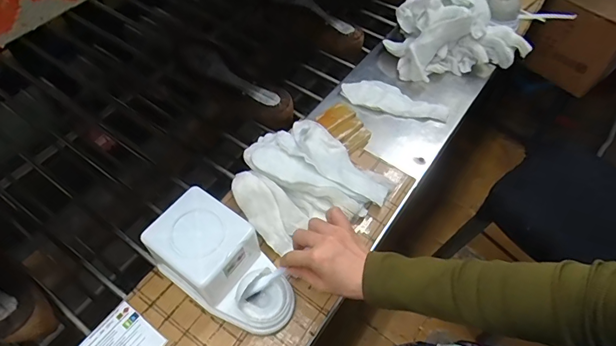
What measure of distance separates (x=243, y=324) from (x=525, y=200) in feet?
2.51

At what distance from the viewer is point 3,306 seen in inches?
20.55

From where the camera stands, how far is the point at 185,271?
451mm

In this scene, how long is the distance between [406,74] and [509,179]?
407mm

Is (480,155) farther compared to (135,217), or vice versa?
(480,155)

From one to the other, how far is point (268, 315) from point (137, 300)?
18.4cm

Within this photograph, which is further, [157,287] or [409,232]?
[409,232]

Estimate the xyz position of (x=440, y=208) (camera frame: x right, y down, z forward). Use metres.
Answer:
(0.551, 0.147, 1.639)

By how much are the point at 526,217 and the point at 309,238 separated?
66.7 cm

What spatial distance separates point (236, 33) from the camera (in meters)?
1.07

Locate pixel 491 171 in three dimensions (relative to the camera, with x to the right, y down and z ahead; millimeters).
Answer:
(797, -5, 1712)

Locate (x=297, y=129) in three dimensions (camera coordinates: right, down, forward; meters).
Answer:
(-0.018, -0.072, 0.644)

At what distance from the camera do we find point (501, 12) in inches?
33.43

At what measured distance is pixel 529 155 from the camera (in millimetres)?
1008

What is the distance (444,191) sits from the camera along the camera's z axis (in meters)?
1.68

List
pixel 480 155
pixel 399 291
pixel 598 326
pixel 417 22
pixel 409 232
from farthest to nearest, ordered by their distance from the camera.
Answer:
pixel 480 155 → pixel 409 232 → pixel 417 22 → pixel 399 291 → pixel 598 326

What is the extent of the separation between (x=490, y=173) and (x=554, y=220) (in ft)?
2.76

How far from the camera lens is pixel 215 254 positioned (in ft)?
1.52

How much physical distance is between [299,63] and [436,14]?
13.26 inches

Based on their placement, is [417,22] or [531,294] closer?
[531,294]

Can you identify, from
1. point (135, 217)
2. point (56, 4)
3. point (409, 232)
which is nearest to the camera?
point (56, 4)

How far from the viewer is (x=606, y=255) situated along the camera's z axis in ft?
2.79

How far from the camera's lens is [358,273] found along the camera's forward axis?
17.37 inches
